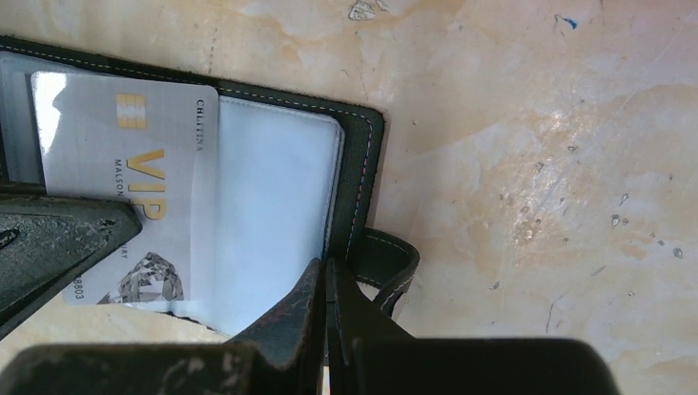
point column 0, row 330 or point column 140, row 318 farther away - point column 140, row 318
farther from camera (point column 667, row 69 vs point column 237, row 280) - point column 237, row 280
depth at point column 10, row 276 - 0.129 m
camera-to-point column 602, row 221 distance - 0.130 m
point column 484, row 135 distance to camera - 0.129 m
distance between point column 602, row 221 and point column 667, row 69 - 0.046 m
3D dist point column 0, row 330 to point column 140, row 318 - 0.063 m
